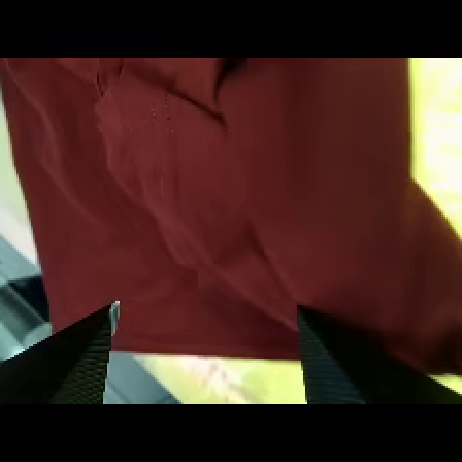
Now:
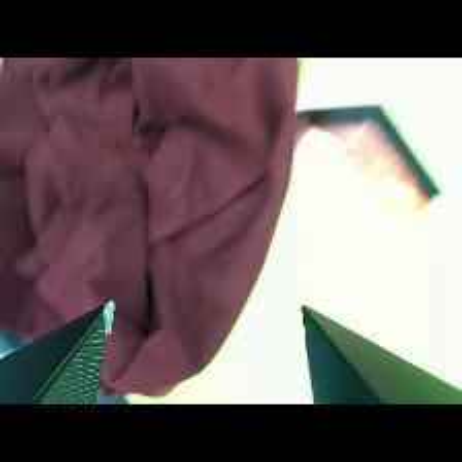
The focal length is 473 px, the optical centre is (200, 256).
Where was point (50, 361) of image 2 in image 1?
on the gripper
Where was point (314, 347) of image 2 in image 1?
on the gripper
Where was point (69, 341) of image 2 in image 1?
on the gripper
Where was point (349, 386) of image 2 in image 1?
on the gripper
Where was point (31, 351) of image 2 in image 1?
on the gripper
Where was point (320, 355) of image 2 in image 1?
on the gripper
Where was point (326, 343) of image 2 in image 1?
on the gripper
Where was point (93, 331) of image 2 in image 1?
on the gripper
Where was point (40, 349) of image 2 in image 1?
on the gripper
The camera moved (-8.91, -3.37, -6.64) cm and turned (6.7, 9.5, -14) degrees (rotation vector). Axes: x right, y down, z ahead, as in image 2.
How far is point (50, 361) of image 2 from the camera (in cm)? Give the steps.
In image 1: it moves with the camera, so can't triangulate
Depth by eye ~ 14.3 cm
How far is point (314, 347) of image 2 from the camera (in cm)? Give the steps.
In image 1: it moves with the camera, so can't triangulate
Depth by eye ~ 18.0 cm
